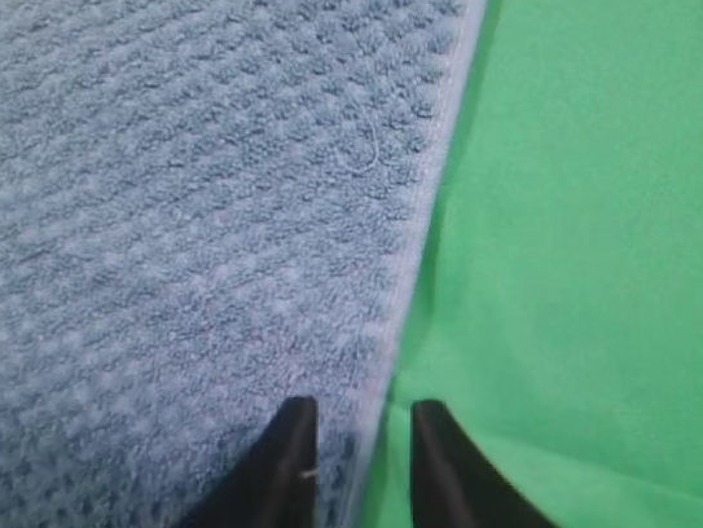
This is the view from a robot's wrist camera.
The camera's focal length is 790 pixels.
The picture puts the point at column 645, row 127 at a depth of 17 cm.
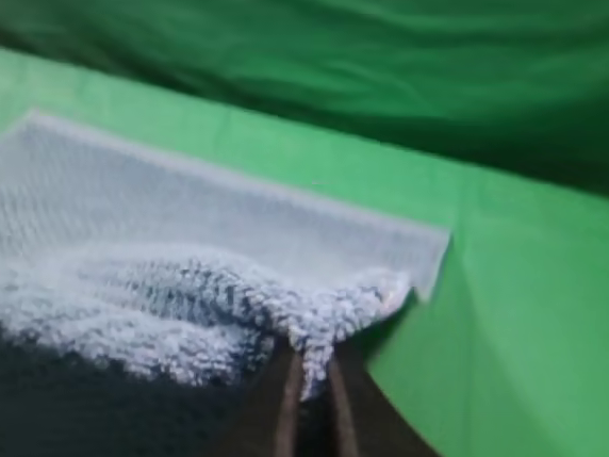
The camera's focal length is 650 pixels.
The picture puts the point at column 490, row 86 at a depth of 55 cm.
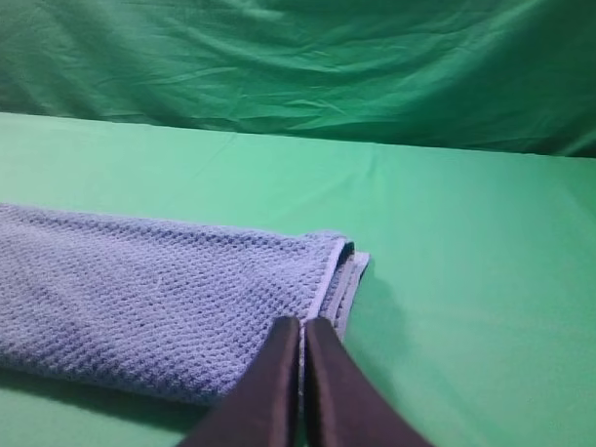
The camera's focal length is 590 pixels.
The picture puts the point at column 542, row 408 at a depth of 38 cm.
